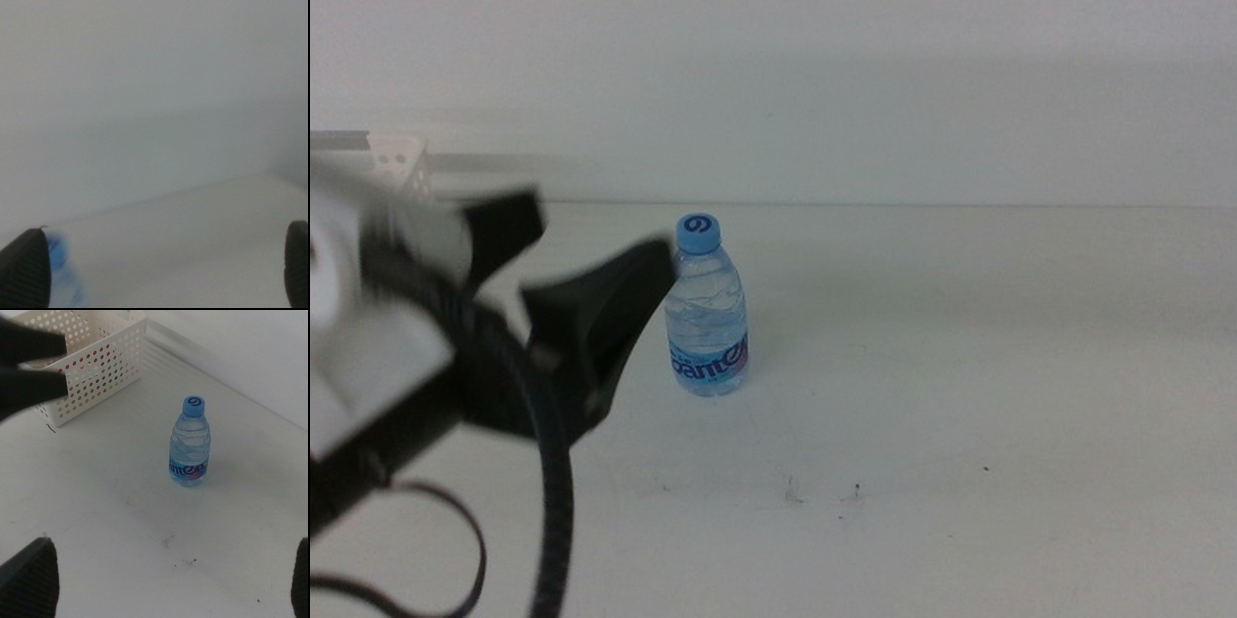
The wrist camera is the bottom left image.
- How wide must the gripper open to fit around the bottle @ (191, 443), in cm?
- 6.2 cm.
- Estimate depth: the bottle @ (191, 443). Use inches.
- 22.9 in.
